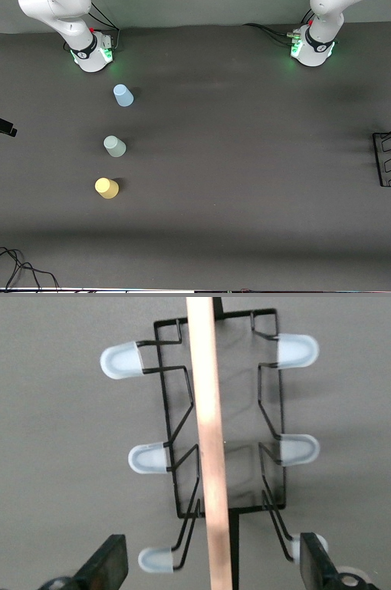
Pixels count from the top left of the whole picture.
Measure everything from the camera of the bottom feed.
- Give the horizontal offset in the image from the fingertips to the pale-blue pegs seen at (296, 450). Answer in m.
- 0.051 m right
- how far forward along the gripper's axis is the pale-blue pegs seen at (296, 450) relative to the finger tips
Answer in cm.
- 3.5 cm
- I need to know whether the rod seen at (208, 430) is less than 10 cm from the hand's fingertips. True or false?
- True
